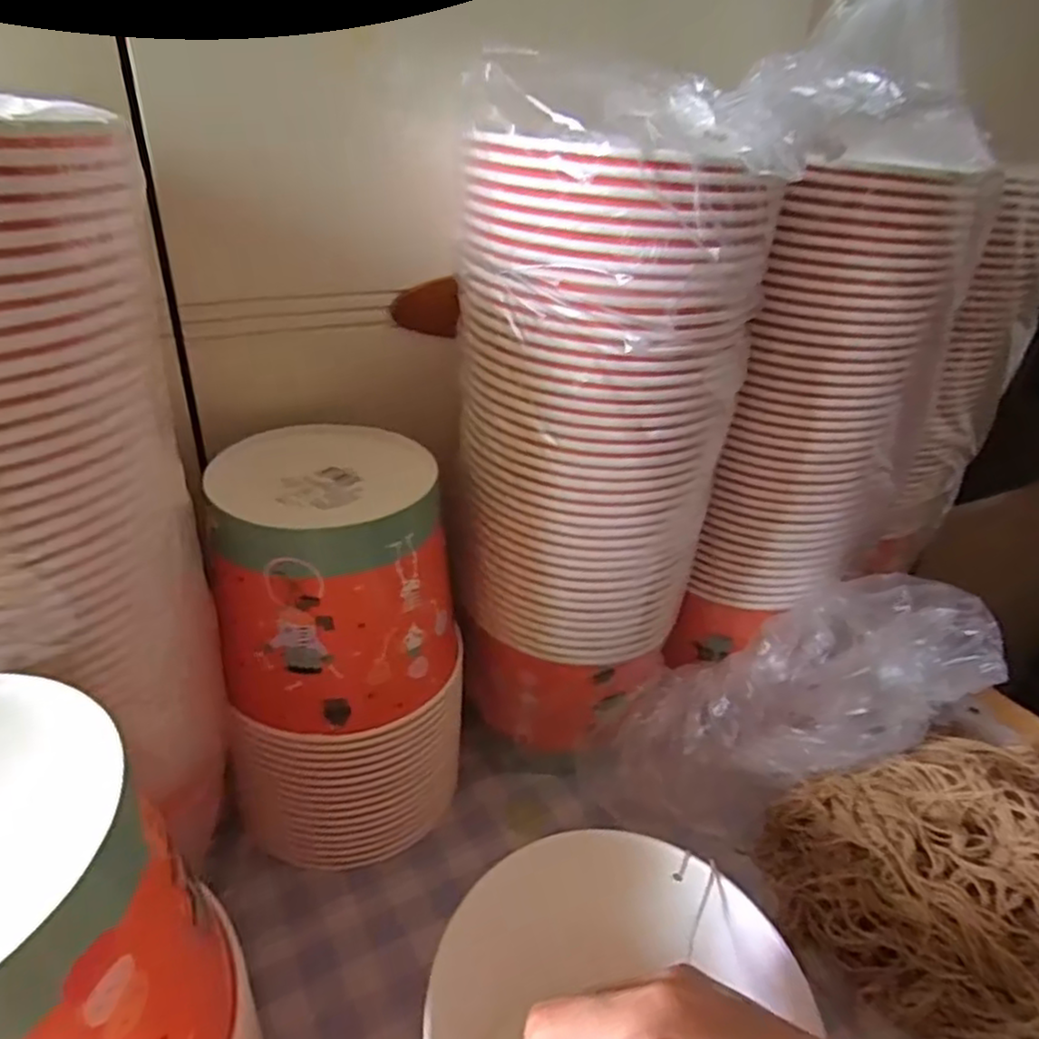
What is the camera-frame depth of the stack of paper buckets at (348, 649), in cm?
44.5
